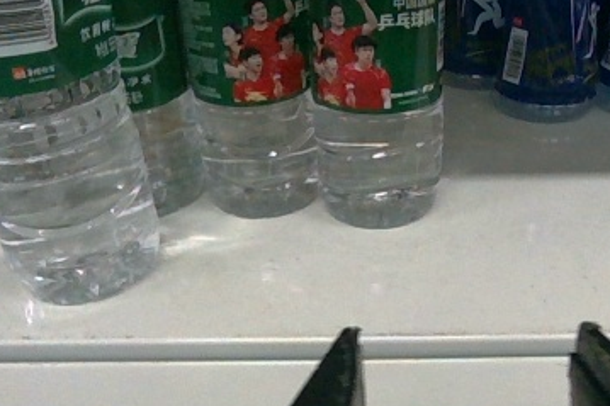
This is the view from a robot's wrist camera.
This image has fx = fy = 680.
Along where the gripper points, the separation between its tips and the green wrap label near (12,2) is 14.2 cm.
The up/down offset of the green wrap label near (12,2) from the tool axis, in the gripper's own frame, is 1.5 cm up.
The side offset from the fingertips to the green wrap label near (12,2) works out to 13.4 cm left.
